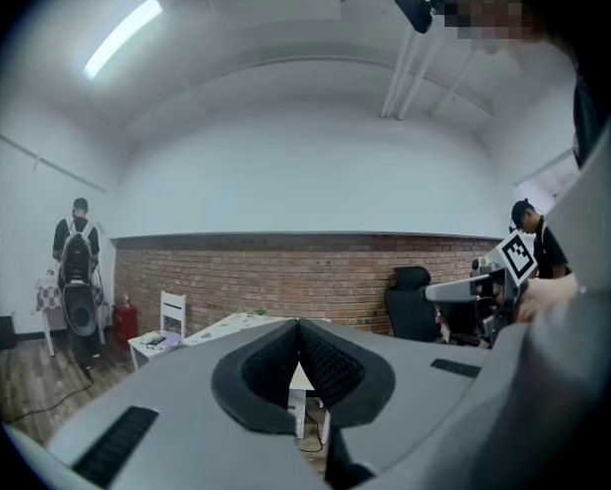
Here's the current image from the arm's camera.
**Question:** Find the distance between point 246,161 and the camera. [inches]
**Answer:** 47.7 inches.

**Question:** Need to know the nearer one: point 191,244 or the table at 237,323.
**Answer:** The table at 237,323.

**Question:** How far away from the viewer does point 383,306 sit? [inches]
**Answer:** 43.6 inches.

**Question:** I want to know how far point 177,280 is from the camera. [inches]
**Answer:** 46.6 inches.

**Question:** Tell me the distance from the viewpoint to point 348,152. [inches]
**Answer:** 47.0 inches.

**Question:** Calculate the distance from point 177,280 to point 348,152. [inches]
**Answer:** 79.9 inches.

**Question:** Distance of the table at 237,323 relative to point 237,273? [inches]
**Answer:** 16.8 inches.

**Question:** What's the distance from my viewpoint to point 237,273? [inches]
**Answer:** 46.6 inches.

